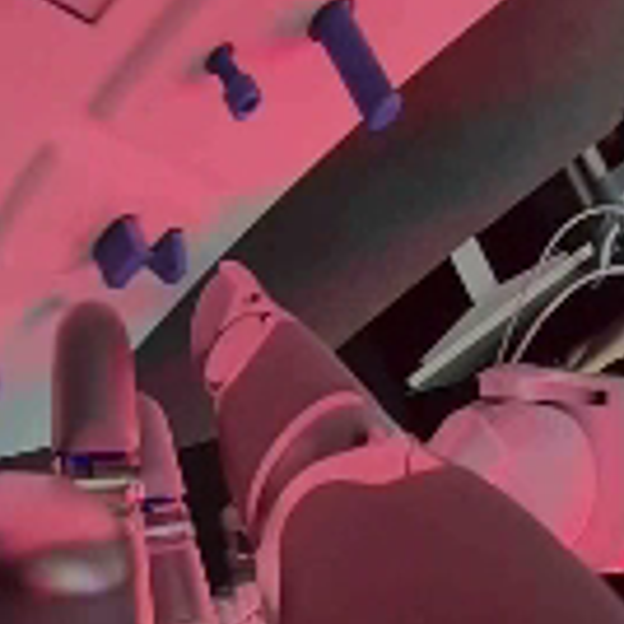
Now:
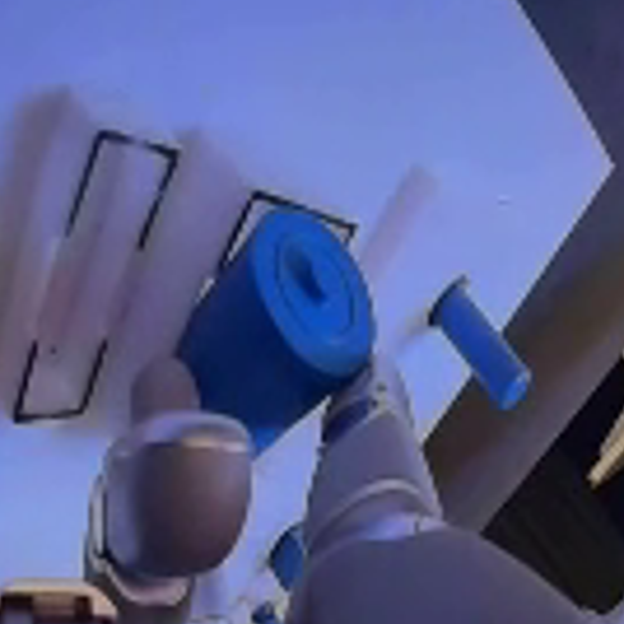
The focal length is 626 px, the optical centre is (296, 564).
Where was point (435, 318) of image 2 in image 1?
[316, 28]
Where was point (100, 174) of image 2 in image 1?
out of view
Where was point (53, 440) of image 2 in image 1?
out of view
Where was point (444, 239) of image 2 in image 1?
out of view
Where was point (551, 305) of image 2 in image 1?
[417, 119]
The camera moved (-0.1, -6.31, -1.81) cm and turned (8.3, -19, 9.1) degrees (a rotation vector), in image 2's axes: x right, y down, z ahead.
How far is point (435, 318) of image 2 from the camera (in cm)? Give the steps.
In image 1: (316, 28)
Lens distortion: too large to triangulate
Depth ~ 24.1 cm
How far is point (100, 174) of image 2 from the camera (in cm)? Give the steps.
In image 1: out of view, so can't triangulate
Depth ~ 10.1 cm
